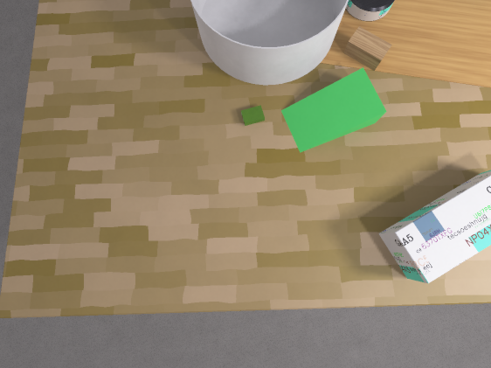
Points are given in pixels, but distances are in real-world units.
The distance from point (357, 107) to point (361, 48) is 10.6 cm.
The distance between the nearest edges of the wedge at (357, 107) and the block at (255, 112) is 3.2 cm.
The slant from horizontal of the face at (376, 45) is 0 deg.
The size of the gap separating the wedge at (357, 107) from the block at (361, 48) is 3.7 cm.
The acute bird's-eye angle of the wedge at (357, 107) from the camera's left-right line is 21 deg.
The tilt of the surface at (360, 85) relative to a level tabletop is 21 deg.
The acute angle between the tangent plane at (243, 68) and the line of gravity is 0 deg.
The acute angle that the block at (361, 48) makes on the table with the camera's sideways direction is 35 deg.
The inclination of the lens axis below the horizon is 80 deg.
